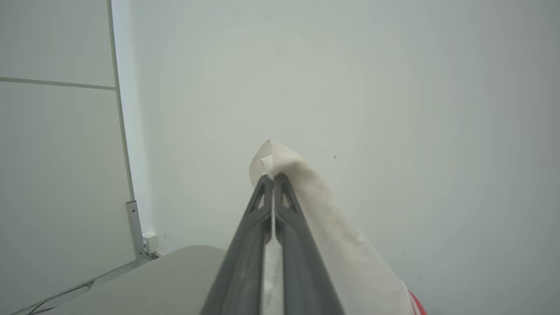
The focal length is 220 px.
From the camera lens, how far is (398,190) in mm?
456

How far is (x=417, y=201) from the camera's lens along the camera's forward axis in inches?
17.31

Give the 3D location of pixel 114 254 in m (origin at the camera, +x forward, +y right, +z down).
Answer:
(0.944, -0.757, 0.367)

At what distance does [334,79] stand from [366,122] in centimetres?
12.4

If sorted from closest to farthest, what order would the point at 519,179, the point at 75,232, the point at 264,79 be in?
the point at 519,179 < the point at 264,79 < the point at 75,232

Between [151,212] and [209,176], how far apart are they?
47.1 centimetres

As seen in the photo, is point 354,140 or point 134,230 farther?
point 134,230

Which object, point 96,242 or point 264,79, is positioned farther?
point 96,242

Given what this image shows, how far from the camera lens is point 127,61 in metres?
0.898

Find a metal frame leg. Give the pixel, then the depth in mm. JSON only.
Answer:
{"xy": [133, 227], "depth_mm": 997}

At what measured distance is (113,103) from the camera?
2.924 ft

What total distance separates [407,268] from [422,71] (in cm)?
40.8

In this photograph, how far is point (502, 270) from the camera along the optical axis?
0.372 m

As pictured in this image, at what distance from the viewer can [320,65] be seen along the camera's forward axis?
49.9 cm

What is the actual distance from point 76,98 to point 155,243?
0.711 metres

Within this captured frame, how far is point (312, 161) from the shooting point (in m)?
0.546

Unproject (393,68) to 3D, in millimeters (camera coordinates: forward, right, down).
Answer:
(423, 226, -212)

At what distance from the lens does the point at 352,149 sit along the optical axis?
0.493 m
